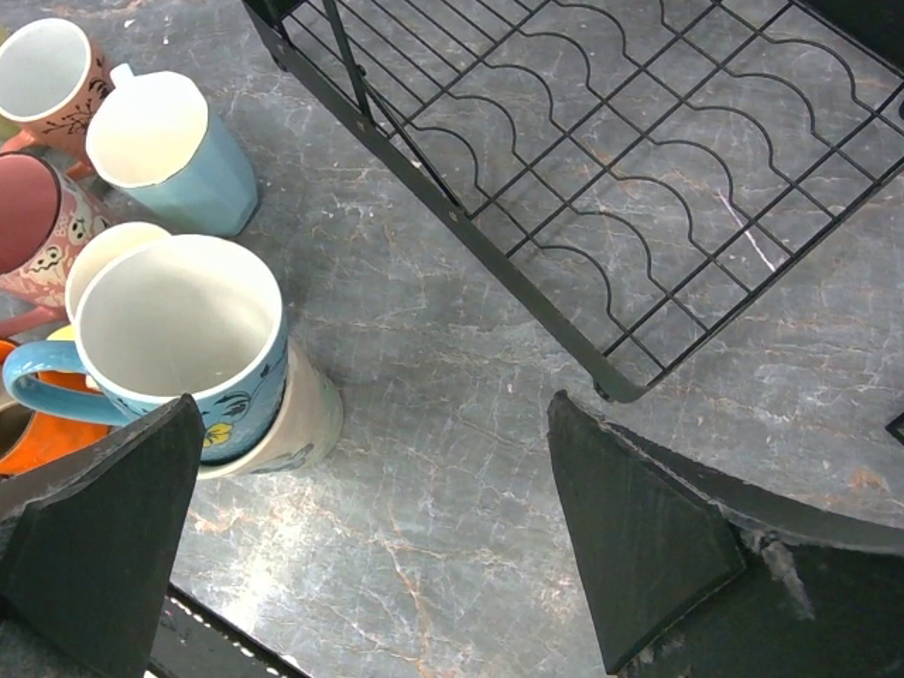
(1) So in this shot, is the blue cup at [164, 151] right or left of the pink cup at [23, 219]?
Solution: right
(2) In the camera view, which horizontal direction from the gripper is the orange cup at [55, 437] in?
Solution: left
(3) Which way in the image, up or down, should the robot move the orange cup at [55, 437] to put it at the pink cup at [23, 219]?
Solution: up
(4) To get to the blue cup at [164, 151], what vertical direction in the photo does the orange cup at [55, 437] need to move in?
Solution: up
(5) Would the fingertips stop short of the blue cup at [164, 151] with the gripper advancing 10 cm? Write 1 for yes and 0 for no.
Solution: 1
